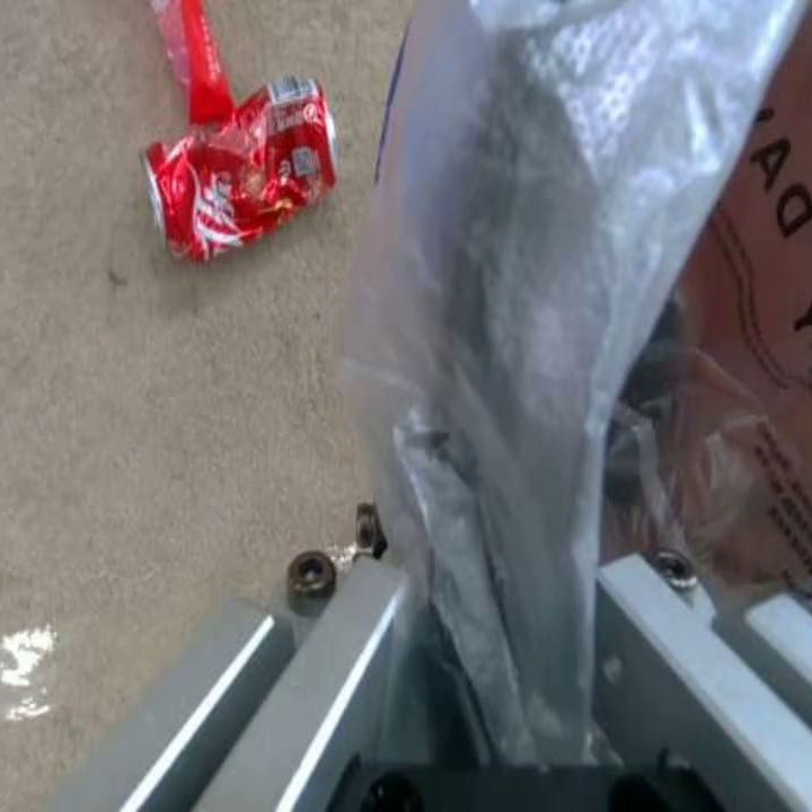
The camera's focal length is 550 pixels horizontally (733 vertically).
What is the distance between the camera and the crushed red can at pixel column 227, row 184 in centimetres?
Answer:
38 cm from the camera.
